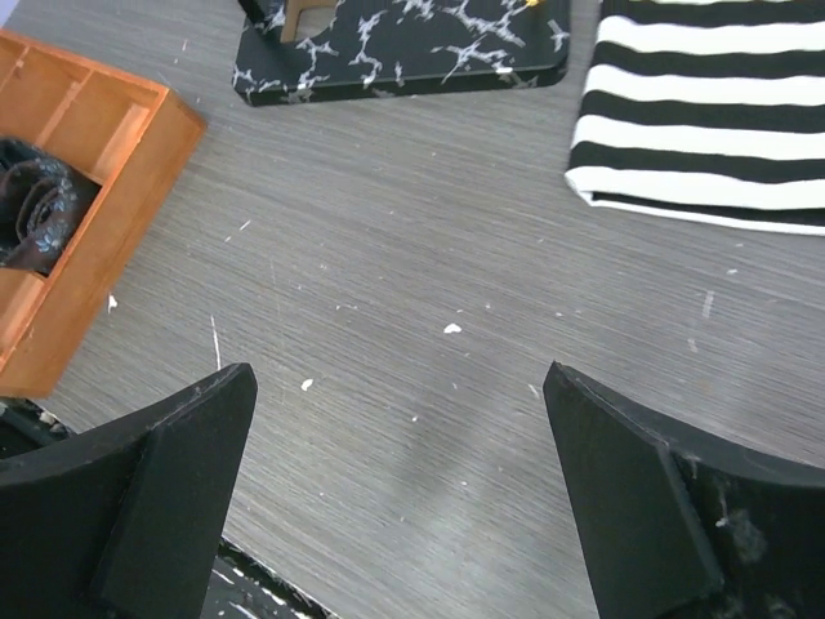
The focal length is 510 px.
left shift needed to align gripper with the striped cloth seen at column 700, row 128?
no
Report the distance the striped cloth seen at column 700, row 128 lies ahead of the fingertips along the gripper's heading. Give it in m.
0.208
